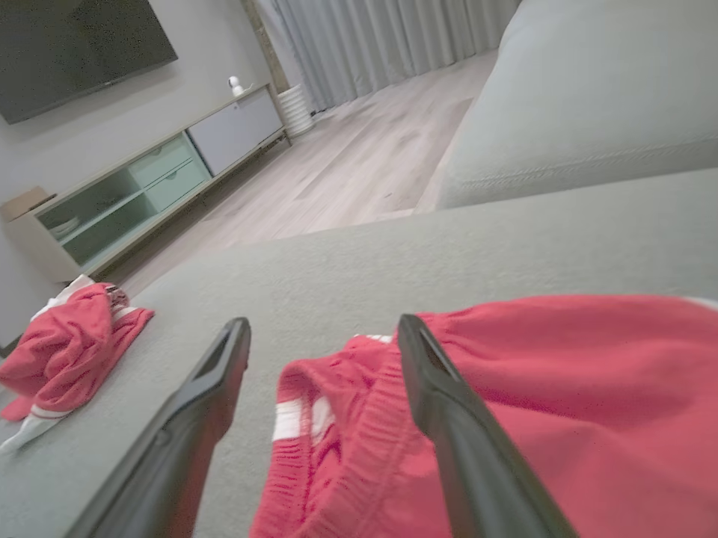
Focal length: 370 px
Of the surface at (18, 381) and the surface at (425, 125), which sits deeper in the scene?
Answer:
The surface at (425, 125)
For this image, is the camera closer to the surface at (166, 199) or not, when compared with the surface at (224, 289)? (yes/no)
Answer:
No
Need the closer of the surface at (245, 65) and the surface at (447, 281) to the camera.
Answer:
The surface at (447, 281)
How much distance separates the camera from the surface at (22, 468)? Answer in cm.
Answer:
26.8 cm
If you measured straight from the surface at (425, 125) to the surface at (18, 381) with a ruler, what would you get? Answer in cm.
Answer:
201.4 cm
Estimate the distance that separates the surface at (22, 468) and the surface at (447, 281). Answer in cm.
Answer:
38.6 cm
